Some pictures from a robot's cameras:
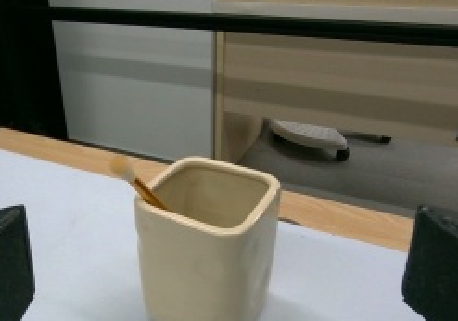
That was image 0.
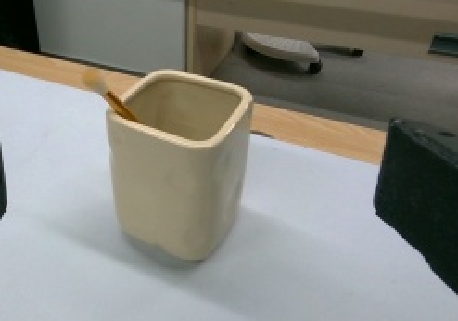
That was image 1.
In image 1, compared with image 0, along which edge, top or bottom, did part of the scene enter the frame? Bottom.
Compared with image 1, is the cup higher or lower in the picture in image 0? Lower.
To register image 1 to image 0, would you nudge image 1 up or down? Down.
